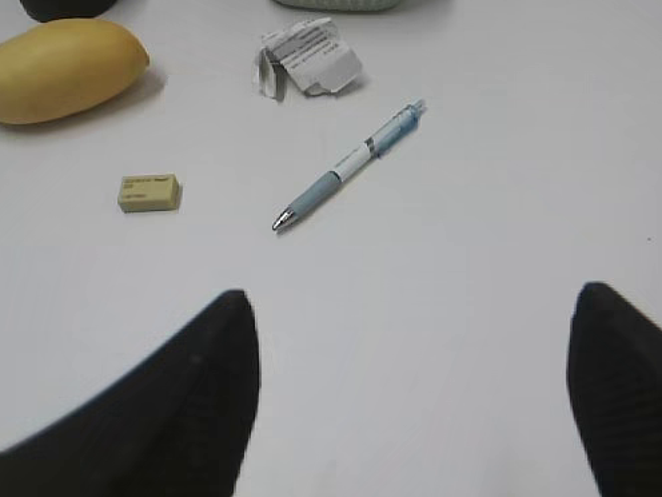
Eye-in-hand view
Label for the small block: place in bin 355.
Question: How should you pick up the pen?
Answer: Grip it gently around the middle of its barrel, with the fingers closing across its length.

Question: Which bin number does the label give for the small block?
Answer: The label says the small block goes in bin 355.

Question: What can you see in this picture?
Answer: I see a white surface with a pen, a small yellowish block, a crumpled piece of printed paper and a yellow mango-like object, with two dark gripper fingers in the foreground.

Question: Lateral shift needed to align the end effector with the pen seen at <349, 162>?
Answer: 1.6 inches left

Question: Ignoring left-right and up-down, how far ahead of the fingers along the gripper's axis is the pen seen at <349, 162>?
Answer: 11.8 inches

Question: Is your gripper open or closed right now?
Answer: It is open.

